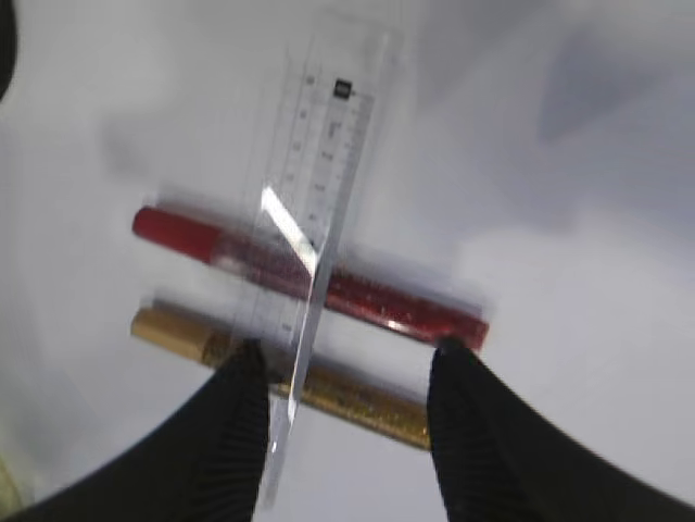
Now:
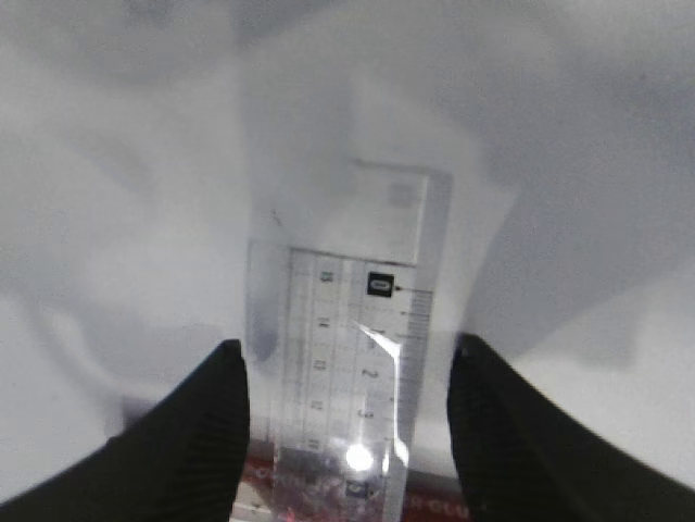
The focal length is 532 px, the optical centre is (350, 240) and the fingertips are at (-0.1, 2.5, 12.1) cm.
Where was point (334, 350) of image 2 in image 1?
[307, 133]
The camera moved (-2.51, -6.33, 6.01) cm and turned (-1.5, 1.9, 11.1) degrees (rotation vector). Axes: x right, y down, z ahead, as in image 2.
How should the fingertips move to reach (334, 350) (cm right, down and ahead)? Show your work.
Same point in image 1: (307, 133)
Lens distortion: small
Corrected for the turn = (307, 133) rotated by (1.5, -1.9, -11.1) degrees = (268, 130)
Shift in y = 130 - 350 = -220 px
Pixels from centre = 130 - 240 = -110 px
Depth = (focal length × move down - pixels from centre × move ahead) / shift = (532 × (-6.33) - (-110) × 6.01) / (-220) = (-3367.56 - (-661.1)) / (-220) = -2706.46 / (-220) = 12.3 cm
Right of the camera = (x - centre x) × depth / focal length = (334 - 350) × 12.3 / 532 = -0.4 cm
Down from the camera = (y - centre y) × depth / focal length = (350 - 240) × 12.3 / 532 = 2.5 cm
From the fingertips = (right, down, depth) - fingertips = (-0.4, 2.5, 12.3) - (-0.1, 2.5, 12.1) = (-0.3, 0.0, 0.2) cm
Is that point where the fingertips would close? yes
